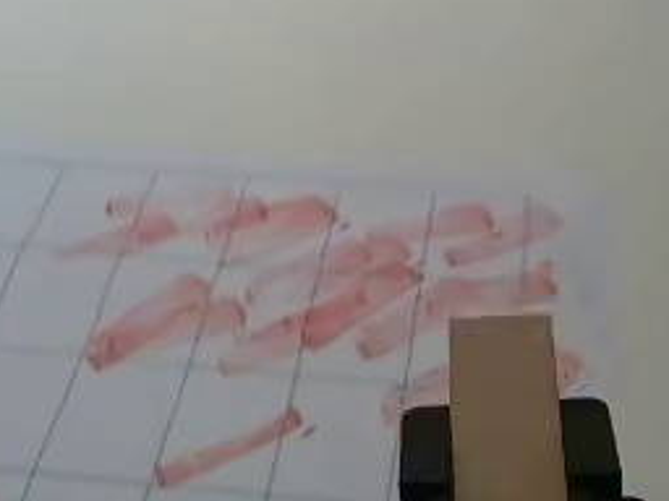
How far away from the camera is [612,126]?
377 mm

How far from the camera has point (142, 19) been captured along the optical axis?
42.9 centimetres

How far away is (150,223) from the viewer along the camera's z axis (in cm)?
36.5

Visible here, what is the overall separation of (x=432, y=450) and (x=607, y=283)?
188 mm

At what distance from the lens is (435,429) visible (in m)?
0.17

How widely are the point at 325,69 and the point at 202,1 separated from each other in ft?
0.22

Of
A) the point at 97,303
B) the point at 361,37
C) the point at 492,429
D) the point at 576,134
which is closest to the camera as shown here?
the point at 492,429

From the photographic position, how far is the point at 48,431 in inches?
12.56

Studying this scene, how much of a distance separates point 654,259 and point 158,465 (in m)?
0.17

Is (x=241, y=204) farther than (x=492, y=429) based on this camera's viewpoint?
Yes

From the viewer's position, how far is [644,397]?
0.31 metres

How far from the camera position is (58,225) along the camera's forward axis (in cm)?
36.7

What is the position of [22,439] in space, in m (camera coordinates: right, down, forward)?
(-0.089, 0.054, 0.318)

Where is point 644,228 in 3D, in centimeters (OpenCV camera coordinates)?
(10.7, -0.8, 34.7)

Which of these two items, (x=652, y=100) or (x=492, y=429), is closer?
(x=492, y=429)

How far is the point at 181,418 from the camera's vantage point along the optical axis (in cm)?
31.8

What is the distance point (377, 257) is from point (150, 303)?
75 millimetres

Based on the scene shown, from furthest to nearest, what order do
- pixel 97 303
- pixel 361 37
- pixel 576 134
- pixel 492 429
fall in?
pixel 361 37 > pixel 576 134 > pixel 97 303 > pixel 492 429

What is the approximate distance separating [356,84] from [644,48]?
0.12m

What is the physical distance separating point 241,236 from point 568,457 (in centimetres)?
21.1

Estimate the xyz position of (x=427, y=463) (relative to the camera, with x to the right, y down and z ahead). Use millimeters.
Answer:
(15, 33, 162)

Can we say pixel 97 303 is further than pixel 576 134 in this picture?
No

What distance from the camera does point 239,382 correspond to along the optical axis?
324 mm
